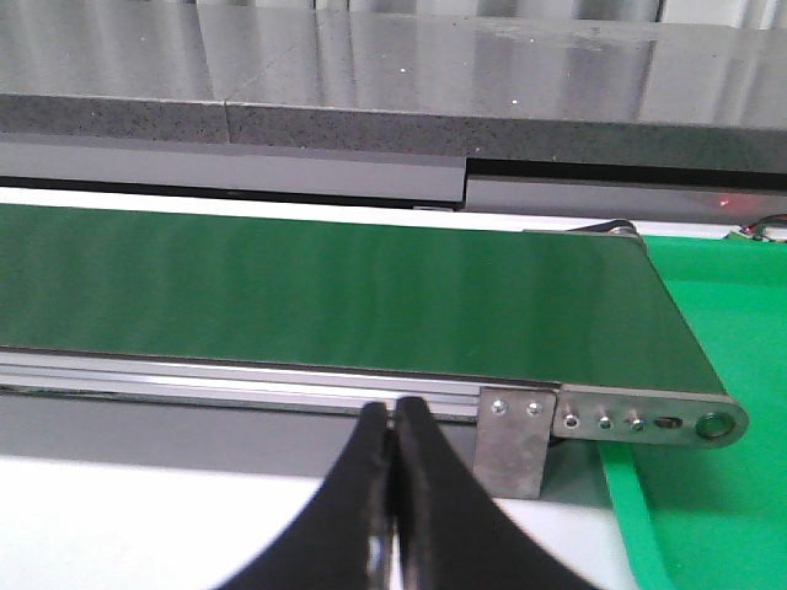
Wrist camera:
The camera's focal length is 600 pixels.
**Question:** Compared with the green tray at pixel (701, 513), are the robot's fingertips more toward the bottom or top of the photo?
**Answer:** top

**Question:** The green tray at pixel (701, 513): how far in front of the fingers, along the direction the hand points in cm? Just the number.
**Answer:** 14.0

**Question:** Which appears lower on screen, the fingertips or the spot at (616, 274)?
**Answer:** the fingertips

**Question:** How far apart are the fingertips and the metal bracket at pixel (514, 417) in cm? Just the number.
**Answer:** 17.0

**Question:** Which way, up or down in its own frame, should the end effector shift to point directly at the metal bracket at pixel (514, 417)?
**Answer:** down

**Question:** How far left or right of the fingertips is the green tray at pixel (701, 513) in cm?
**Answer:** right by 14.6

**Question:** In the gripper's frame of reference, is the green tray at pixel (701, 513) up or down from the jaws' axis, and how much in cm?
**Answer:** down by 13.7

